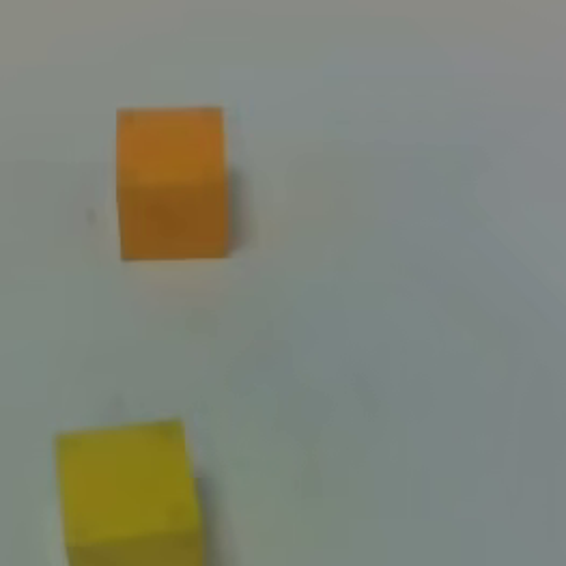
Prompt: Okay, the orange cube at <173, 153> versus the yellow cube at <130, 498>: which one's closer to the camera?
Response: the yellow cube

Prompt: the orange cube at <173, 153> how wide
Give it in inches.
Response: about 1.5 inches

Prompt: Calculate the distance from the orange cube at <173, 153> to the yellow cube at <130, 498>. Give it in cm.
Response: about 15.2 centimeters

